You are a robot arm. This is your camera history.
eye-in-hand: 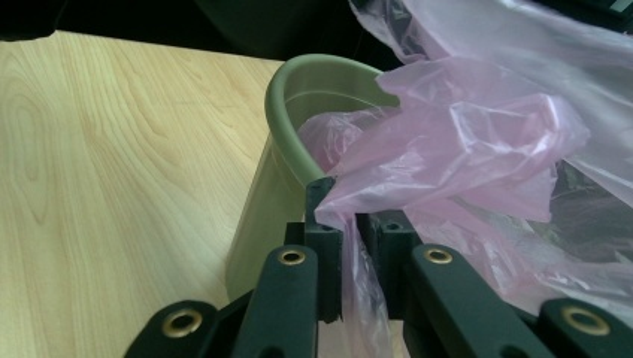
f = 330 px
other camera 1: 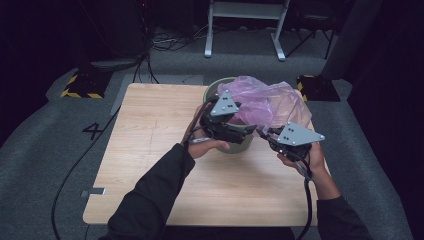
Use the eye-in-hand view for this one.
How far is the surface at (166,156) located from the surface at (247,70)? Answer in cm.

It comes to 28.8 centimetres.

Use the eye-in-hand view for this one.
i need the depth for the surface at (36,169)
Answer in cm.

It's about 29.9 centimetres away.

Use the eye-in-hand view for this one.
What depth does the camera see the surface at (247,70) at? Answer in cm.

About 60.3 centimetres from the camera.

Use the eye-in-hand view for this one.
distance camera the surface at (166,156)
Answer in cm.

About 37.9 centimetres.

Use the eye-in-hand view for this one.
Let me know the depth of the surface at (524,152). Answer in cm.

That's 10.9 centimetres.

